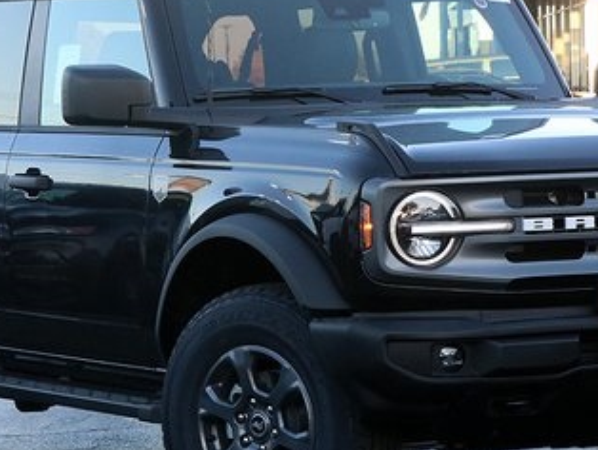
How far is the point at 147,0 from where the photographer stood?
7.95m

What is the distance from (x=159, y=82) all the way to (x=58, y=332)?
94 centimetres

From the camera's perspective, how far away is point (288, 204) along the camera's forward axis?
678 centimetres

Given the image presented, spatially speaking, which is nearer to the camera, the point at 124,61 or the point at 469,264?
the point at 469,264

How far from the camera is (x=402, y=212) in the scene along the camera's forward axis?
254 inches

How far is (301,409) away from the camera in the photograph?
686 cm

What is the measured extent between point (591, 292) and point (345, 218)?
0.73 meters

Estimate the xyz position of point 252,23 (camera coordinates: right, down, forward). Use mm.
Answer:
(-161, -694, 7989)

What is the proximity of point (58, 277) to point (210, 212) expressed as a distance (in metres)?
0.96

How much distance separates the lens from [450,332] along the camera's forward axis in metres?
6.38

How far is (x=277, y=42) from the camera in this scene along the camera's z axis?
799 cm

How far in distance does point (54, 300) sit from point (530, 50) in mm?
1980

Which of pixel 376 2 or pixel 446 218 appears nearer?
pixel 446 218

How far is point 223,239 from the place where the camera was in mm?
7123

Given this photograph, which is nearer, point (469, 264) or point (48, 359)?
point (469, 264)

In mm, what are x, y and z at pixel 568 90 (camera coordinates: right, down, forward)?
(976, -486, 8349)

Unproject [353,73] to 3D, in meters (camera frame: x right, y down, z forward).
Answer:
(0.19, -0.52, 7.99)

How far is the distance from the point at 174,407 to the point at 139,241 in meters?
0.66

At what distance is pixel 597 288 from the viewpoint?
6.55m

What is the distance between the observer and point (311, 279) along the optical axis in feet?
21.8

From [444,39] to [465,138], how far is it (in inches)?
64.1
